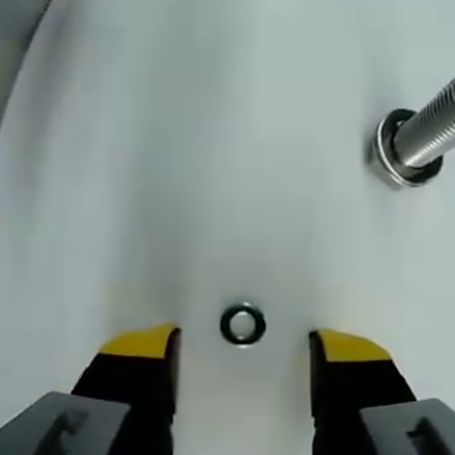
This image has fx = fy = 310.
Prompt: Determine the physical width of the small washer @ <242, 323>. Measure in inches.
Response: About 0.8in

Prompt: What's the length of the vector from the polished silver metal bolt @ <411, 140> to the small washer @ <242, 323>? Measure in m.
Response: About 0.103m

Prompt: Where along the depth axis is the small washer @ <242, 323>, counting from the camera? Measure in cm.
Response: About 12.5cm

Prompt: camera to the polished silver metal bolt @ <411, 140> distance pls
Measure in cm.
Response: About 10.6cm

